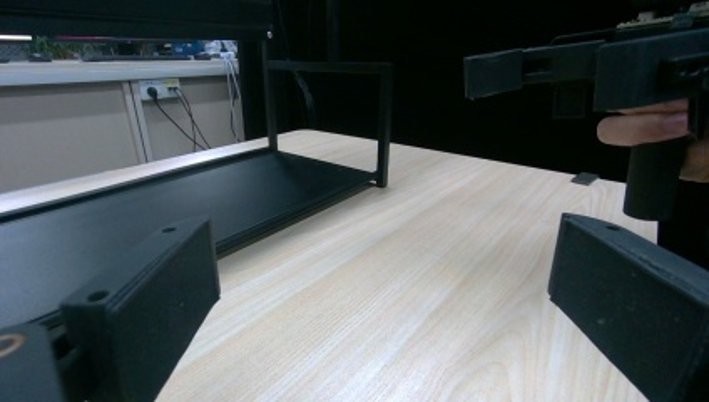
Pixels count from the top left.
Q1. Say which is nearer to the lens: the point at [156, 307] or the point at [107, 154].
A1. the point at [156, 307]

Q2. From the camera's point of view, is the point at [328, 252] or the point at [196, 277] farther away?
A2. the point at [328, 252]

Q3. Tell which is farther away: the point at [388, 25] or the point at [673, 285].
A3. the point at [388, 25]

